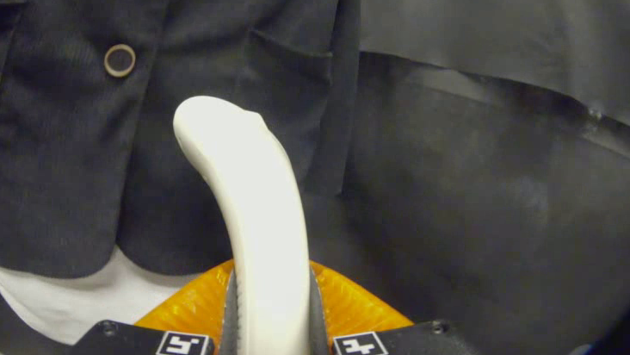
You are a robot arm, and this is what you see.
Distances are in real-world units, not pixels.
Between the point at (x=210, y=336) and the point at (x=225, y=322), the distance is 9 millimeters.
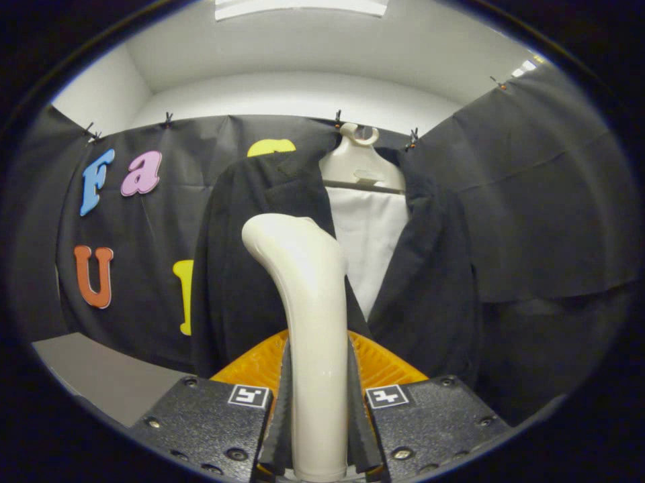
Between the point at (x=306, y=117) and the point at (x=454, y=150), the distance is 626 millimeters.
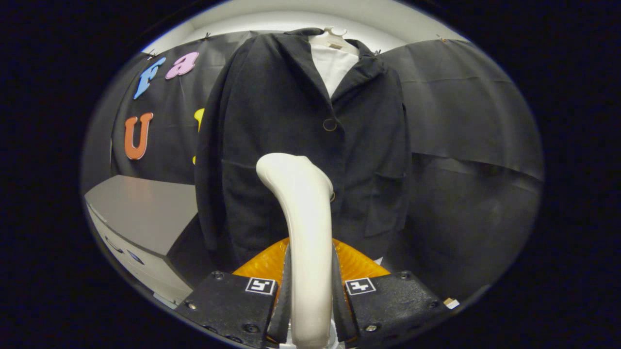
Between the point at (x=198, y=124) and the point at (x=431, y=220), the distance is 1089 millimeters.
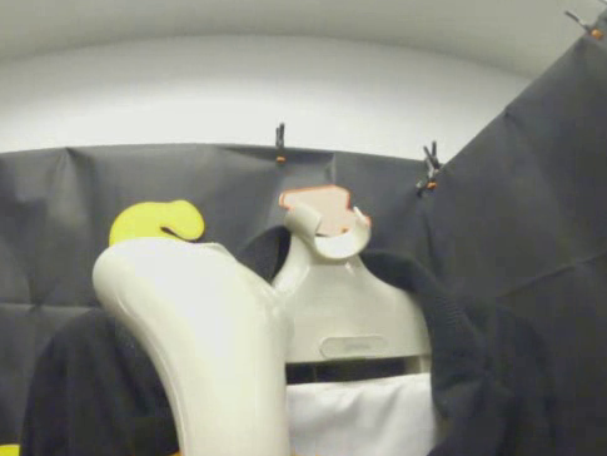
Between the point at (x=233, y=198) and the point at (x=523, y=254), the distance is 574 millimeters.
